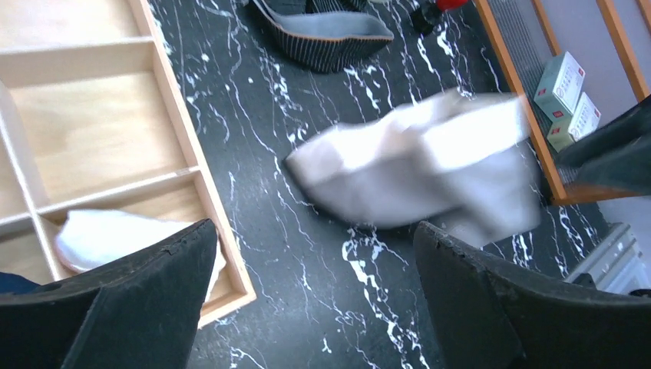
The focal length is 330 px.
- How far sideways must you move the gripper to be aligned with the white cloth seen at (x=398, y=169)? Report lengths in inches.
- For the white cloth seen at (x=398, y=169): 2.8 in right.
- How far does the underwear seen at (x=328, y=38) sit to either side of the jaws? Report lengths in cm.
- Roughly 1.3 cm right.
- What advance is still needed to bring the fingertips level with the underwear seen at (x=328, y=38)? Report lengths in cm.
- Close to 27.5 cm.
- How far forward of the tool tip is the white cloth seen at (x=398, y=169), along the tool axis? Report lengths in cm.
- About 11.5 cm.
